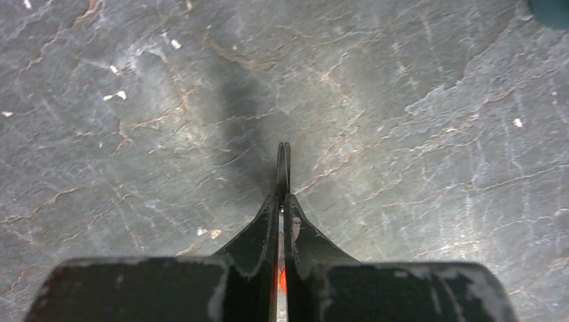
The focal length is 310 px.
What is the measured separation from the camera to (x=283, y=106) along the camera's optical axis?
136mm

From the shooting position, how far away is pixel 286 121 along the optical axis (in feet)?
0.455

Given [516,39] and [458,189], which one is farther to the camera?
[458,189]

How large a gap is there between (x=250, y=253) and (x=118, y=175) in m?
0.093

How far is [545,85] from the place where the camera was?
5.69 inches

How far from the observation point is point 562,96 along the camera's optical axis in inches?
5.81

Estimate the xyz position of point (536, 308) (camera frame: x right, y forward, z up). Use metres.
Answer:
(0.171, 0.204, -0.100)

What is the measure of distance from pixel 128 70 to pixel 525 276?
9.96 inches

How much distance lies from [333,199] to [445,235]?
0.073 metres

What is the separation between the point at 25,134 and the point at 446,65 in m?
0.186

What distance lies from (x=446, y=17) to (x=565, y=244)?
16.2cm

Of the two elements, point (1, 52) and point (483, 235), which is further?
point (483, 235)

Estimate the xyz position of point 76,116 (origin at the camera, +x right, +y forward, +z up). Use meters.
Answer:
(-0.088, 0.129, 0.019)

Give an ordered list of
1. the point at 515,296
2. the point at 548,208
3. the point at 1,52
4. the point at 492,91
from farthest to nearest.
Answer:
the point at 515,296
the point at 548,208
the point at 492,91
the point at 1,52

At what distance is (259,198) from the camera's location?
15.2 centimetres

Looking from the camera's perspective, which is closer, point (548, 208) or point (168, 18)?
point (168, 18)

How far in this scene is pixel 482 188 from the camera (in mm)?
163

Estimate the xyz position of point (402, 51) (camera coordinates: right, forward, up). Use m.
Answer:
(0.051, 0.132, 0.048)

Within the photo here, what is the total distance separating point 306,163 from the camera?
0.483ft

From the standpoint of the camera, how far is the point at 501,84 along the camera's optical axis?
14.2 centimetres

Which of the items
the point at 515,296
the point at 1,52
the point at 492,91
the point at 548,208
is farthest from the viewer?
the point at 515,296

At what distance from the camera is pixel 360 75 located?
13.4 cm

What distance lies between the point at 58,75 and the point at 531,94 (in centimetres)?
21.2
